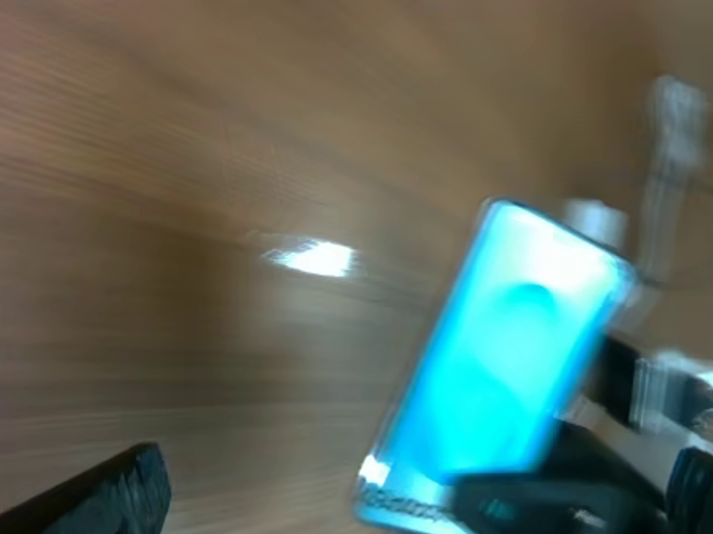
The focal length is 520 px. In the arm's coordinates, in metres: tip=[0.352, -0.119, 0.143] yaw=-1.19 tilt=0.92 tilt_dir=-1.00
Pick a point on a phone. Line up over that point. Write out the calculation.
Phone: pixel (544, 282)
Where the gripper would land: (75, 297)
Gap right in the picture ~ 0.123 m
Gap up in the picture ~ 0.000 m
Picture right, in the arm's axes = (cos(yaw), sin(yaw)) = (cos(-1.19), sin(-1.19)) = (0.372, -0.928)
Picture up, in the arm's axes = (-sin(yaw), cos(yaw)) = (0.928, 0.372)
Move = gap right * picture right + gap up * picture up = 0.123 * (0.372, -0.928) + 0.000 * (0.928, 0.372) = (0.046, -0.114) m
Goal = tip + move = (0.352, -0.119) + (0.046, -0.114) = (0.398, -0.233) m
Distance to move = sqrt(0.046**2 + (-0.114)**2) = 0.123 m
Lined up already (within 0.02 m)? 0.123 >= 0.02, so no
